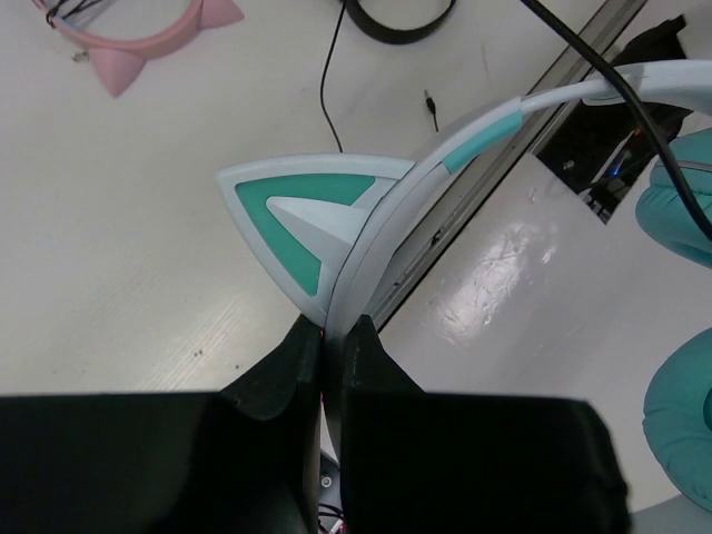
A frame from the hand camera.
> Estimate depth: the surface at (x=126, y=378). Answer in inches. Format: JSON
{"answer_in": 16.5}
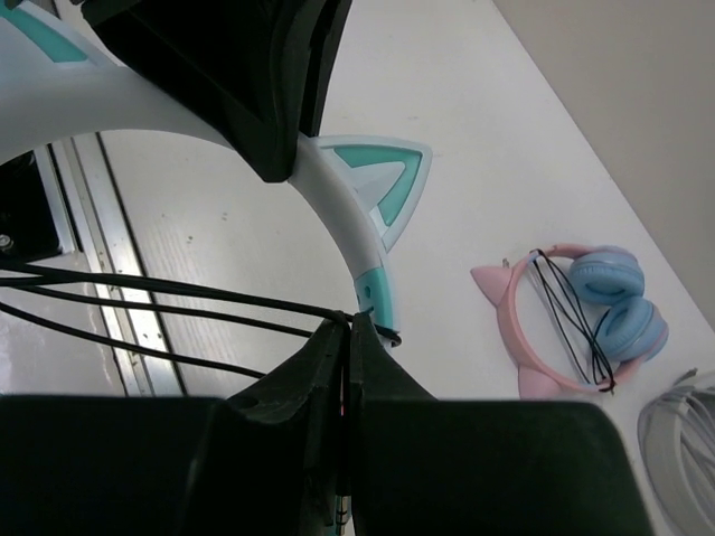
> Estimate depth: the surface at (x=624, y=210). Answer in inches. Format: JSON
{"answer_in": 26.6}
